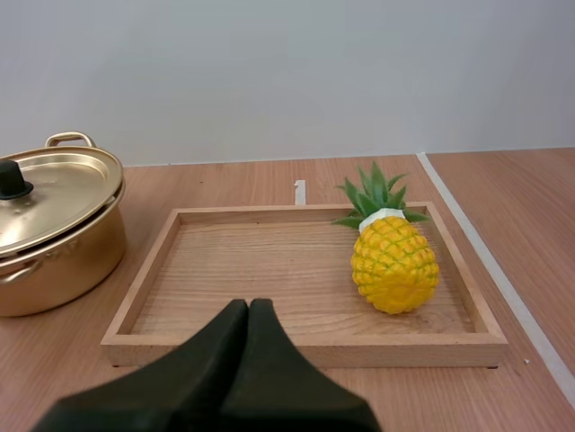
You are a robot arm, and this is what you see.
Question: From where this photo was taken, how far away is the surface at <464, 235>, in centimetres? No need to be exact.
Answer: Close to 33 cm.

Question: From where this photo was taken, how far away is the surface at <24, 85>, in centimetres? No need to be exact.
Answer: Close to 44 cm.

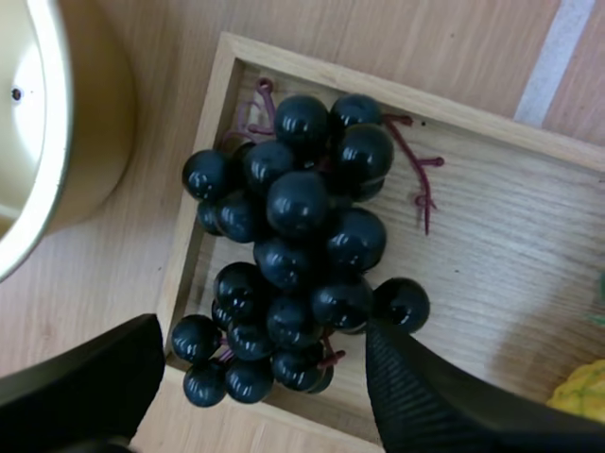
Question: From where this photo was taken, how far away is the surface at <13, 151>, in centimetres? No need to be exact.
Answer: Close to 19 cm.

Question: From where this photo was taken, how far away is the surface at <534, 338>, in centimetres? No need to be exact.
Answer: Close to 17 cm.

